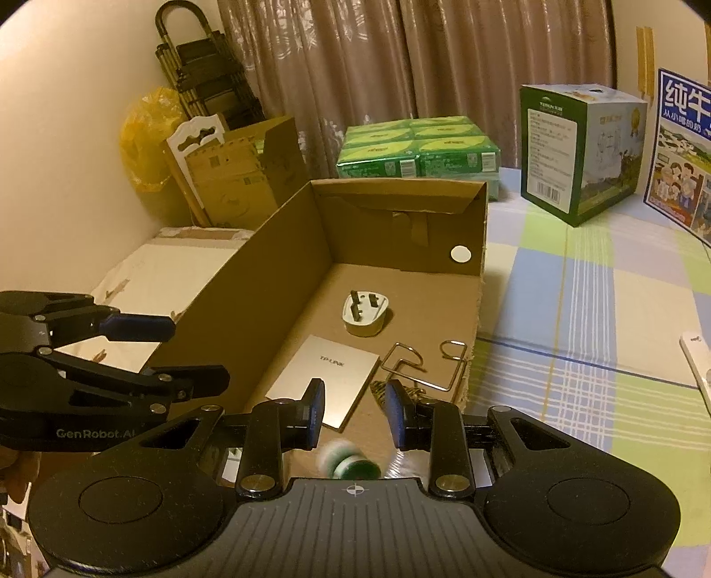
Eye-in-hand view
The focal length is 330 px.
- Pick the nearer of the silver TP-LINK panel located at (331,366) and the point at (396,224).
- the silver TP-LINK panel located at (331,366)
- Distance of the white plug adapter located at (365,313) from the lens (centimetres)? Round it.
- 35 centimetres
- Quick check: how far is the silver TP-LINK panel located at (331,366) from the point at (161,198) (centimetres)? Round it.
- 149 centimetres
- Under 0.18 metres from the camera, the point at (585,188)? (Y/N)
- N
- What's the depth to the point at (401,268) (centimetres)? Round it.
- 42 centimetres
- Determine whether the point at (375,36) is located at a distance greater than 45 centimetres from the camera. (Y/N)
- Y
